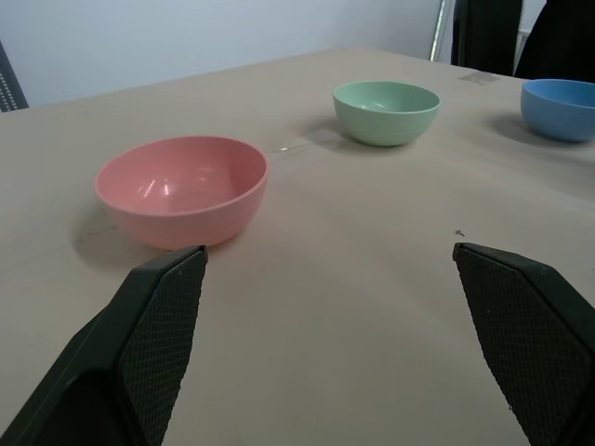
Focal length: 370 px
(1) How far is the point at (490,360) to the point at (541,390)?
A. 49mm
B. 29mm
C. 17mm
D. 82mm
Solution: C
(2) Please report the distance between the lens and the point at (263,260).
A. 275mm
B. 72mm
C. 141mm
Solution: A
(3) What's the distance to the point at (231,232) from the camera position?
A. 266mm
B. 149mm
Solution: A
(4) Determine the distance from the point at (193,171) to the point at (263,260).
A. 49mm
B. 76mm
C. 119mm
D. 31mm
Solution: C
(5) Checking: how far is the point at (295,153) from the point at (231,232)?
A. 94mm
B. 181mm
Solution: B
(6) what is distance of the point at (193,171) to the camera
A. 334mm
B. 210mm
Solution: A
(7) Estimate depth: the point at (541,390).
A. 268mm
B. 135mm
C. 34mm
D. 68mm
Solution: D
